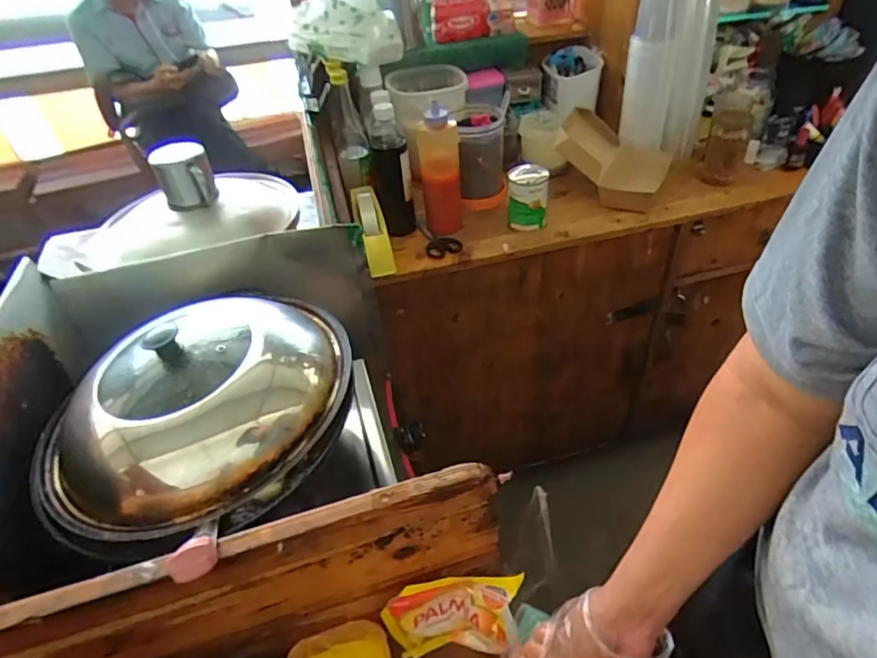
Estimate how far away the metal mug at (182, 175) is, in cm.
82.9
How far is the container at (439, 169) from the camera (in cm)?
97.3
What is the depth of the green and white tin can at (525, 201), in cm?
99.9
